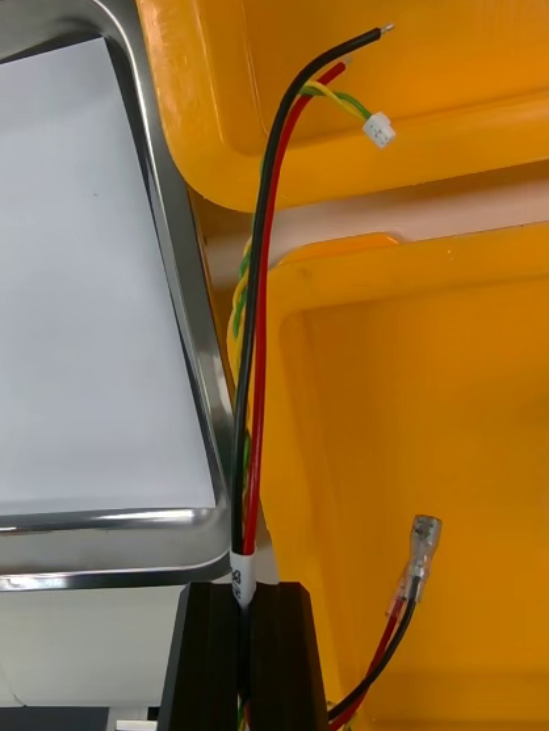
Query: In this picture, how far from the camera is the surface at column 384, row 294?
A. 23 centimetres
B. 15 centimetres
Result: B
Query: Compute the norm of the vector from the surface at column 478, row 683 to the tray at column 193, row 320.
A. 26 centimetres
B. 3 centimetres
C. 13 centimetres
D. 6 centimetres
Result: A
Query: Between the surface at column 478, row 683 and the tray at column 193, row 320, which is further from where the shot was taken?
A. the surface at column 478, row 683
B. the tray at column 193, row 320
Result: A
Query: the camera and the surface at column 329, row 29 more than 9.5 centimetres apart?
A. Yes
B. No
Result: A
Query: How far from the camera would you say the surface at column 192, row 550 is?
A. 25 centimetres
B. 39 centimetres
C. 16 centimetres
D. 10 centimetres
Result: A
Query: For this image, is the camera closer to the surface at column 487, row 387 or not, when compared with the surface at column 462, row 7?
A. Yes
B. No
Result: B
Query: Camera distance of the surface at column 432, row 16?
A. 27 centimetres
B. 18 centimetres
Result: B
